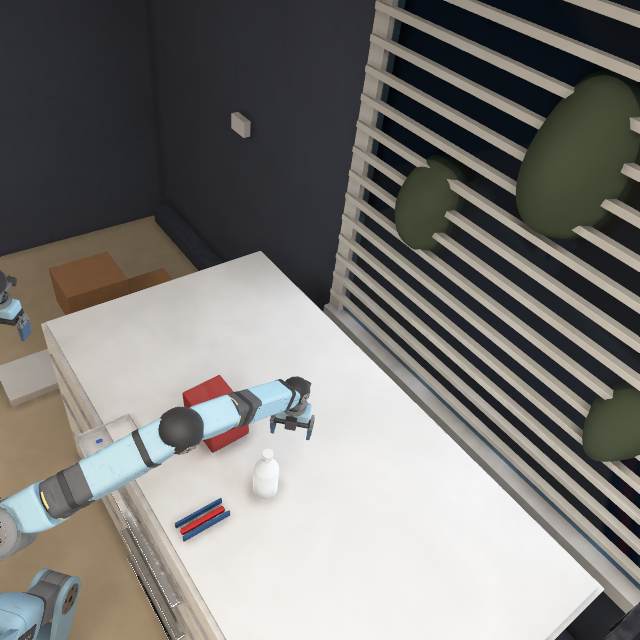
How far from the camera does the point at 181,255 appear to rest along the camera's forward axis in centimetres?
398.8

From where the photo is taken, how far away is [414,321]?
229.2 centimetres

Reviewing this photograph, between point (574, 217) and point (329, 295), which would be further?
point (329, 295)

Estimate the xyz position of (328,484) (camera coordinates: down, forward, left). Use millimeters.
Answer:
(513, 1846, -26)

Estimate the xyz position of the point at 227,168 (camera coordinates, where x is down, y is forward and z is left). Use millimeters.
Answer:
(-850, 3320, 519)

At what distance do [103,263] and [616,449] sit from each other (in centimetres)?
246.2

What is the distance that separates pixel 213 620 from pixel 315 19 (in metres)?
2.105

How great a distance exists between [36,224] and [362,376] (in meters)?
2.670

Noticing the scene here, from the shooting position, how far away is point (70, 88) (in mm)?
3418

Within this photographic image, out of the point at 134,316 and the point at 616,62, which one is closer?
the point at 616,62

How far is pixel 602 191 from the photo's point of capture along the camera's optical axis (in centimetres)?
148.0

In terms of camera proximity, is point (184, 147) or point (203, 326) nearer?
point (203, 326)

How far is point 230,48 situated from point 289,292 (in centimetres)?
128.7

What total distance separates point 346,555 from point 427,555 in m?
0.237

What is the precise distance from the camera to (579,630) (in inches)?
89.67

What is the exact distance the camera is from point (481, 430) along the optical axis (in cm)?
219.3

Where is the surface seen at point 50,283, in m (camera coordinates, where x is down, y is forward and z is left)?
(-0.225, 3.644, 1.659)

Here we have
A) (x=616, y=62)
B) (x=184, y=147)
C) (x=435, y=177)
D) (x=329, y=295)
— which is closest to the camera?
(x=616, y=62)

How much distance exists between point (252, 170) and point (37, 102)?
4.433ft

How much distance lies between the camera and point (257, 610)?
5.078ft

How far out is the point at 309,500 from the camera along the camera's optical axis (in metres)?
1.798

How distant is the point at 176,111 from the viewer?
3603 millimetres

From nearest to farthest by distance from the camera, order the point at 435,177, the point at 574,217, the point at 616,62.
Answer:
the point at 616,62
the point at 574,217
the point at 435,177
